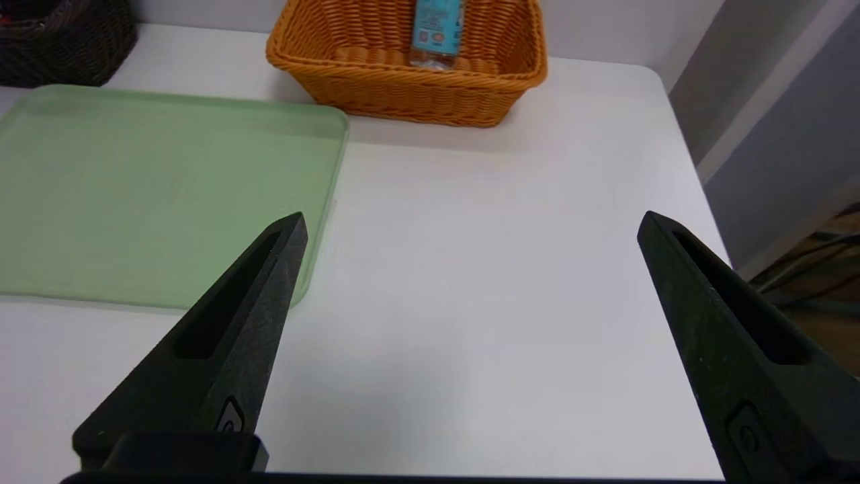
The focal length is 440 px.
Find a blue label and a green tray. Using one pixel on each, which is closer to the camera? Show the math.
Blue label: pixel (437, 34), depth ≈ 49.9 cm
Green tray: pixel (150, 179), depth ≈ 44.7 cm
Compare the depths: 44.7 < 49.9
Closer to the camera: green tray
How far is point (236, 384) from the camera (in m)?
0.08
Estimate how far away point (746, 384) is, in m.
0.07
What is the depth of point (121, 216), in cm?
42.0
